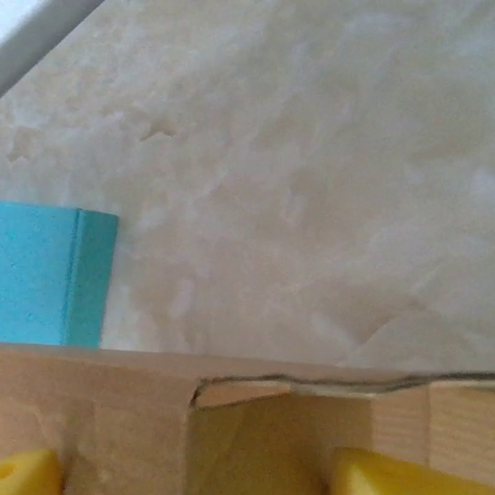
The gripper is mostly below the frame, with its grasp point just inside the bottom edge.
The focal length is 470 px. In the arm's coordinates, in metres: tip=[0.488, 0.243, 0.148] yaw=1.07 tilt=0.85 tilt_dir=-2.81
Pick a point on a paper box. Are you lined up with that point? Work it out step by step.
Paper box: at (135, 410)
Spot straight below the gripper: (196, 472)
Gap right in the picture: about 0.002 m
Gap up in the picture: about 0.015 m
Picture right, in the arm's axes = (cos(yaw), sin(yaw)) = (cos(1.07), sin(1.07)) = (0.480, 0.877)
Picture up, in the arm's axes = (-sin(yaw), cos(yaw)) = (-0.877, 0.480)
Move = gap right * picture right + gap up * picture up = 0.002 * (0.480, 0.877) + 0.015 * (-0.877, 0.480) = (-0.012, 0.009) m
Target = tip + move = (0.488, 0.243) + (-0.012, 0.009) = (0.476, 0.252) m
Distance to move = sqrt((-0.012)^2 + 0.009^2) = 0.015 m
Lined up (within 0.02 m)? 0.015 < 0.02, so yes
